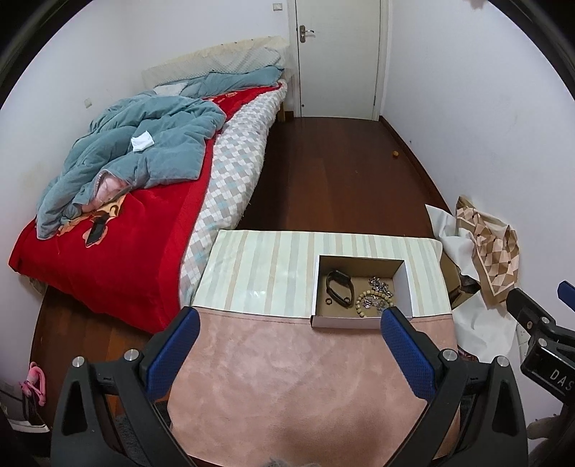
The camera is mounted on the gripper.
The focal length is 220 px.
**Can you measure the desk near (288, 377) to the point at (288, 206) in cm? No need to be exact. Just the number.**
101

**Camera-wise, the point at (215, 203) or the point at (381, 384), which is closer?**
point at (381, 384)

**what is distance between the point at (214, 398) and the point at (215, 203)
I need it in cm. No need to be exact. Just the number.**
48

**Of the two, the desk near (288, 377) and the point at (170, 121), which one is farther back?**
point at (170, 121)

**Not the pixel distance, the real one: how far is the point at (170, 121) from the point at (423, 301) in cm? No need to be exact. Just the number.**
111

